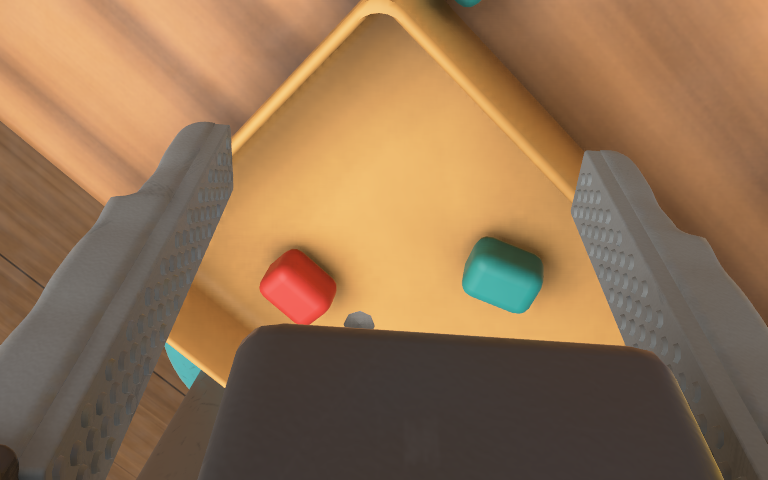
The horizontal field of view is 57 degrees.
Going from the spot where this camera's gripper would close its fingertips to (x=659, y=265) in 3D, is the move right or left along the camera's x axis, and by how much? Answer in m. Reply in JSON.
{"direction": "right", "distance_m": 0.042}

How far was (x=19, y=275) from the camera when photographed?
144.7cm

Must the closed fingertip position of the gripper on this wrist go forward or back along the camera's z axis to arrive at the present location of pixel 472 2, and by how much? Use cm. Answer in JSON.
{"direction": "forward", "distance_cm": 6.0}

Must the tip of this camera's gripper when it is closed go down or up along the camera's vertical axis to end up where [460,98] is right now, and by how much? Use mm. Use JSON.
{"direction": "up", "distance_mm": 36}

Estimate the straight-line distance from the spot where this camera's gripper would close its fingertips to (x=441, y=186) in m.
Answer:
0.12

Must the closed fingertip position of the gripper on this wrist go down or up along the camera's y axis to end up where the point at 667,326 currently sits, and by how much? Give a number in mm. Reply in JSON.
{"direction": "down", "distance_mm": 30}

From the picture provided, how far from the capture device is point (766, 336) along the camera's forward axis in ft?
0.35

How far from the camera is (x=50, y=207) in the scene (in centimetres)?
133.1

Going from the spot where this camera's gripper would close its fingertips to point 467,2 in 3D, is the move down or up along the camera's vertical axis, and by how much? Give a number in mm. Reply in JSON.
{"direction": "up", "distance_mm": 59}

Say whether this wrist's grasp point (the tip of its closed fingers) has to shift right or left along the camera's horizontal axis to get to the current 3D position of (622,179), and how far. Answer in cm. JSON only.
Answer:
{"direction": "right", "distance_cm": 4.5}

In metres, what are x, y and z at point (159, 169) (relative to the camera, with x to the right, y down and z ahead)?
(-0.045, -0.014, 0.142)

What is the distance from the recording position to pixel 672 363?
0.11 meters

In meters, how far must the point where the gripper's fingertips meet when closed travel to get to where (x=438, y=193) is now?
0.12

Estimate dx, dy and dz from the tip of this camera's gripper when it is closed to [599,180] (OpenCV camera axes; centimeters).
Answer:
(4.1, 0.4, -1.6)

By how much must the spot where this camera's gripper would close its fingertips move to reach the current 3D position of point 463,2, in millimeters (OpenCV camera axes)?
(20, -59, 60)

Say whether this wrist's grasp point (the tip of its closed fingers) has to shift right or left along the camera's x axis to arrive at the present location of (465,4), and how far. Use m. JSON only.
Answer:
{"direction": "right", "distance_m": 0.021}

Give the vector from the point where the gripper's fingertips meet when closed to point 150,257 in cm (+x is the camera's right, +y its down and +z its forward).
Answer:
(-4.3, 1.9, -5.4)
